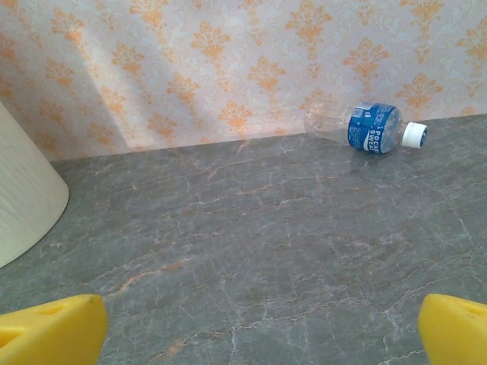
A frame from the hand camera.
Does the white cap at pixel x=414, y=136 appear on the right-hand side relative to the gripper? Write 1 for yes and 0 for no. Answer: 1
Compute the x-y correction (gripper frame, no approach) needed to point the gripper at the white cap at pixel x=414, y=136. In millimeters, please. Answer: 187 millimeters to the right; 35 millimeters down
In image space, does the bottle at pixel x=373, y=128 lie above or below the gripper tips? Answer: above
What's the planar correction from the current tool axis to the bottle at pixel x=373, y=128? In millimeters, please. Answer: 141 millimeters to the right; 30 millimeters down
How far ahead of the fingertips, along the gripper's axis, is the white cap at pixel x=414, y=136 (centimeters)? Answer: 30 centimeters
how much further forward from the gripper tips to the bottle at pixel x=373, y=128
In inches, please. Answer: 13 inches
